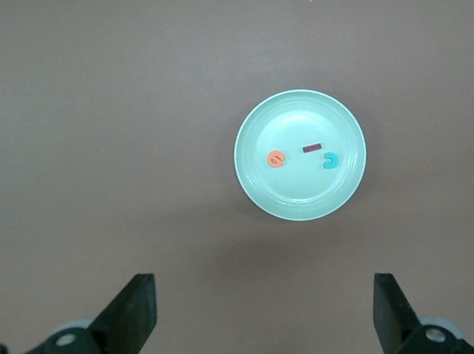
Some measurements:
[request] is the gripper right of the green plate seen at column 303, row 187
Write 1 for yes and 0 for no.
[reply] 0
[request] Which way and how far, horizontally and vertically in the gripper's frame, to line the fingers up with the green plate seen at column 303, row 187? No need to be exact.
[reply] 3 centimetres right, then 5 centimetres down.
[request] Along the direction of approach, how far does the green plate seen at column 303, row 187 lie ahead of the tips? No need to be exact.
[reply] 41 centimetres.
